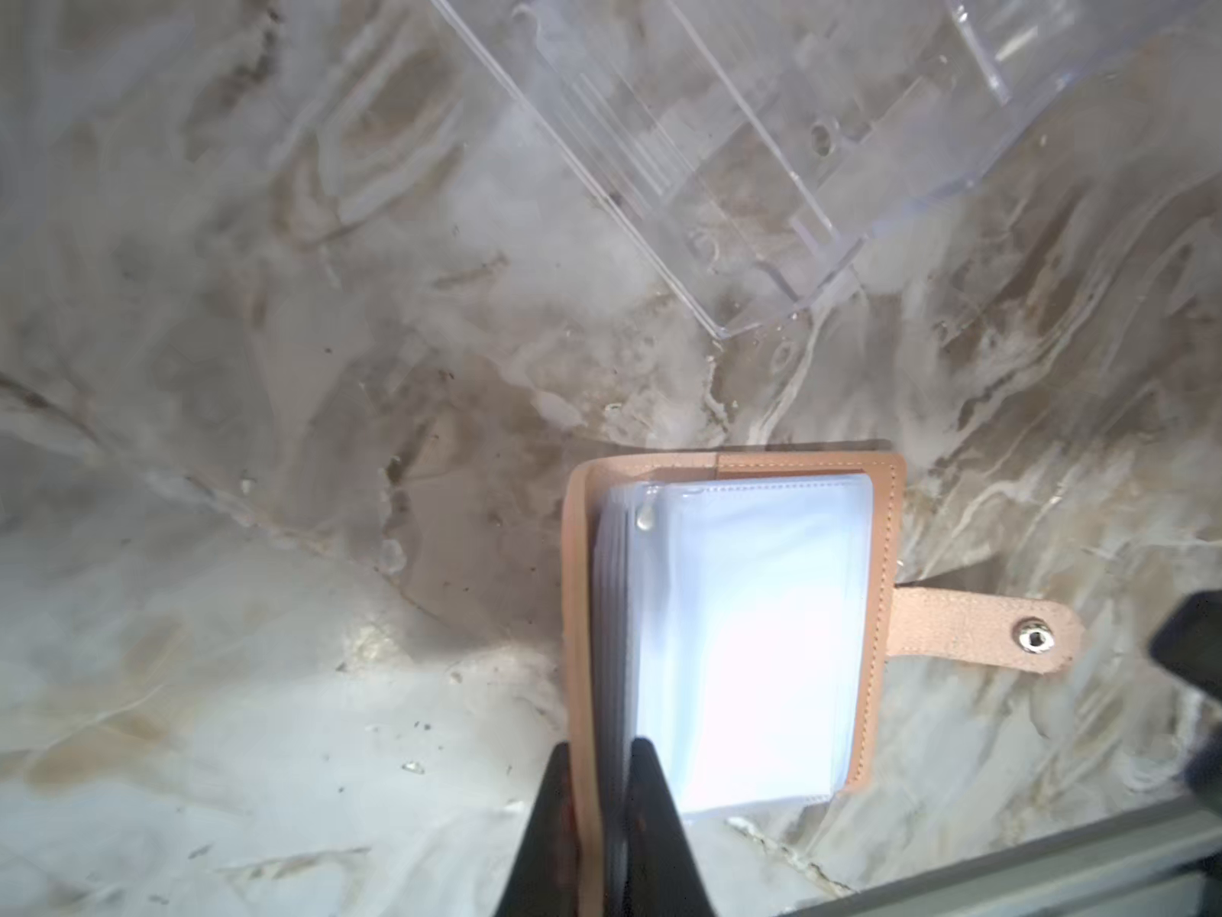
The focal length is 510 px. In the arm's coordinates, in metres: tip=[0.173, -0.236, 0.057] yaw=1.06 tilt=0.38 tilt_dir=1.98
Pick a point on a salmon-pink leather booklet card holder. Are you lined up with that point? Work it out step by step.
Salmon-pink leather booklet card holder: pixel (882, 555)
Going straight down, the gripper lands at: (595, 780)
Gap right in the picture: about 0.102 m
Gap up in the picture: about 0.019 m
Picture right, in the arm's axes = (cos(yaw), sin(yaw)) = (cos(1.06), sin(1.06)) = (0.489, 0.872)
Picture up, in the arm's axes = (-sin(yaw), cos(yaw)) = (-0.872, 0.489)
Move = gap right * picture right + gap up * picture up = 0.102 * (0.489, 0.872) + 0.019 * (-0.872, 0.489) = (0.033, 0.098) m
New position = tip + move = (0.173, -0.236) + (0.033, 0.098) = (0.206, -0.138) m
Length of the move = sqrt(0.033^2 + 0.098^2) = 0.103 m
Lined up (within 0.02 m)? 0.103 >= 0.02, so no
